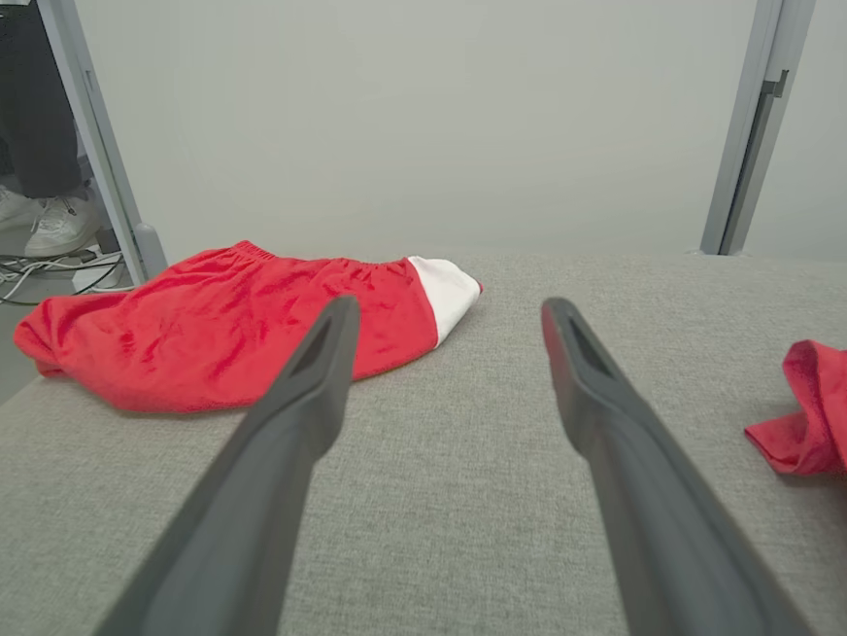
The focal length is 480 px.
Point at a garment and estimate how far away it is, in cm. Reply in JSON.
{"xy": [182, 344], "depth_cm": 29.0}
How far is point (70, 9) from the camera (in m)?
0.69
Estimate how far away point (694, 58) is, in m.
0.61
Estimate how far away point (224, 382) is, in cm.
27.4
